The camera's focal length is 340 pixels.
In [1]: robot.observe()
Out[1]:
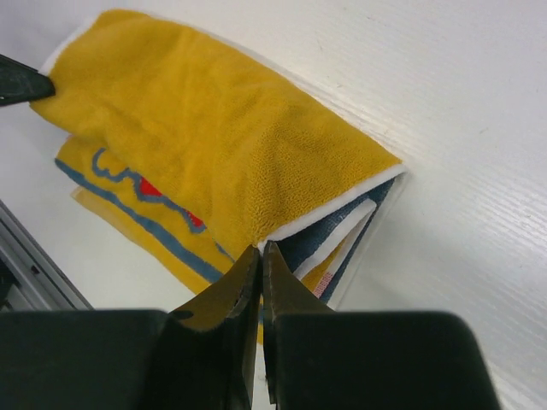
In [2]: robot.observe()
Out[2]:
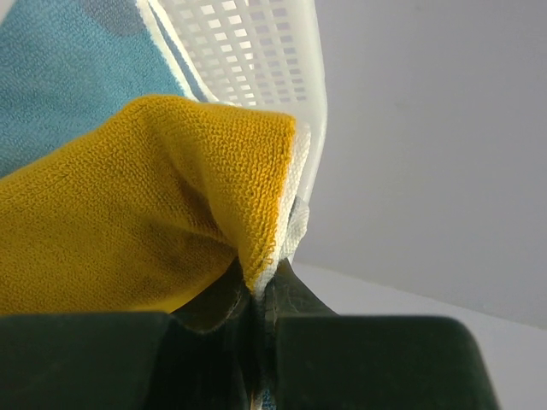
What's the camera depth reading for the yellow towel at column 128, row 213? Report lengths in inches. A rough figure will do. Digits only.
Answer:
5
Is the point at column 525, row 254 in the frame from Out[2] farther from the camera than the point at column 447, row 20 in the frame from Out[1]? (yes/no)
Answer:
yes
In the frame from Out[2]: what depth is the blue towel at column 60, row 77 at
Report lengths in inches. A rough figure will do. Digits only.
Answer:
6
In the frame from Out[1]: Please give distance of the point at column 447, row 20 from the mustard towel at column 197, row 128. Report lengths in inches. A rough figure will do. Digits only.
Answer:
6
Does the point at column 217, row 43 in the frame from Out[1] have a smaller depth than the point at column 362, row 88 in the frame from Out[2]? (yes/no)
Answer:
yes
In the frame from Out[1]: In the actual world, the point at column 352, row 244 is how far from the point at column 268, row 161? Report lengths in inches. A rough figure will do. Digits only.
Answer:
3
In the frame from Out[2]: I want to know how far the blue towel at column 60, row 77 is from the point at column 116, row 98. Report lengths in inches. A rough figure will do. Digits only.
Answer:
1
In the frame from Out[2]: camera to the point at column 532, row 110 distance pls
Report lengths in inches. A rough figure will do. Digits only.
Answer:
12
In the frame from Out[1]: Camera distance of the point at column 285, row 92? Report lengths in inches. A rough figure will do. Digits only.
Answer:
7
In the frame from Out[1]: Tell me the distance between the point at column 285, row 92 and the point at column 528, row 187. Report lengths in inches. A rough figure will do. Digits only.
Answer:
5
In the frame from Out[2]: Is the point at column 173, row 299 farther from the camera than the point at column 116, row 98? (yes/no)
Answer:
no
